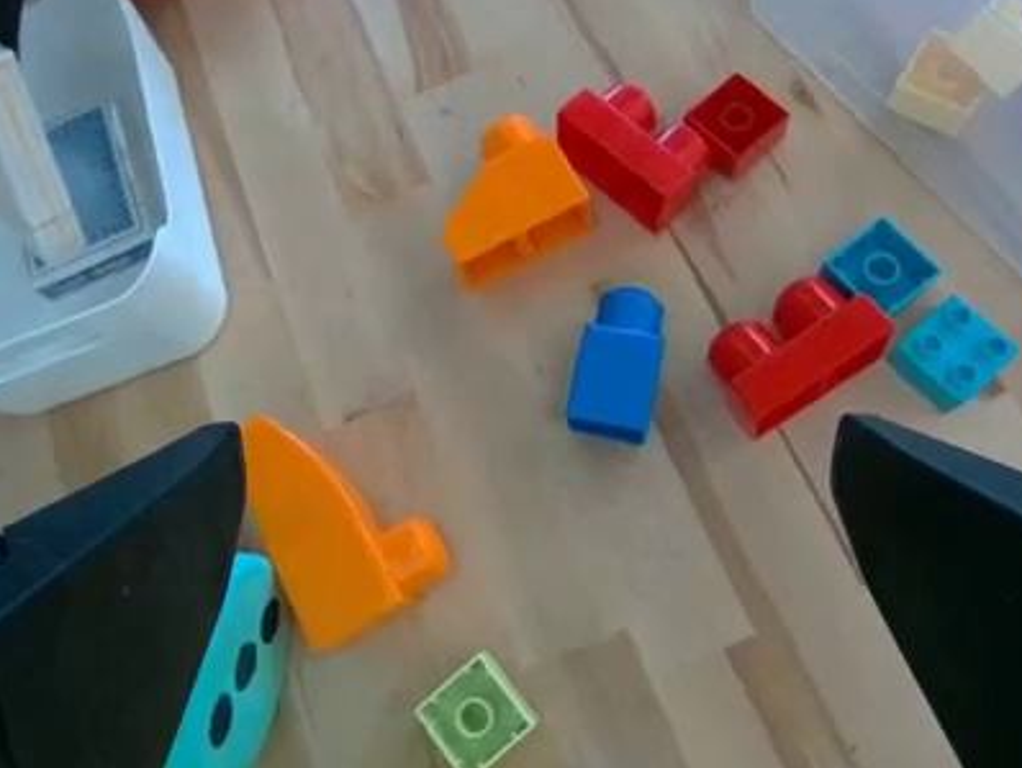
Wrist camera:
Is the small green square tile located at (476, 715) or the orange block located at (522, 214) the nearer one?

The small green square tile.

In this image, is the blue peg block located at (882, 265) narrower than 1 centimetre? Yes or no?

No.

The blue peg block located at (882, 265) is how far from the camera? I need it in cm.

33.6 centimetres.

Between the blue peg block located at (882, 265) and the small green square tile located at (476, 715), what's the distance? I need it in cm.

23.5 centimetres.

